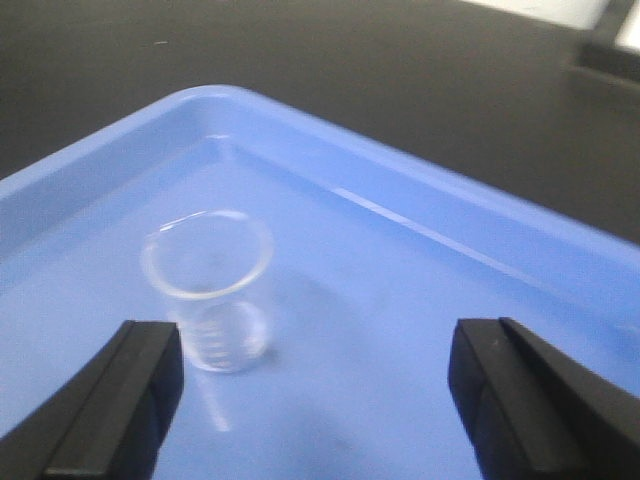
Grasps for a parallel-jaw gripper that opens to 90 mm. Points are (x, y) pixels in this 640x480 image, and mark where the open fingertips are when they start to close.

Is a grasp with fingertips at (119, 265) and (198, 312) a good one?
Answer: No

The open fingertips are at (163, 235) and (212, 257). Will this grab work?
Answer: Yes

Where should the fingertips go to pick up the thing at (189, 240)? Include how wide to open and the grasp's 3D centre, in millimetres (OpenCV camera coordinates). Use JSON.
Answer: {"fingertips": [[141, 230], [223, 283]], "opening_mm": 61, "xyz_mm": [-71, 17, 255]}

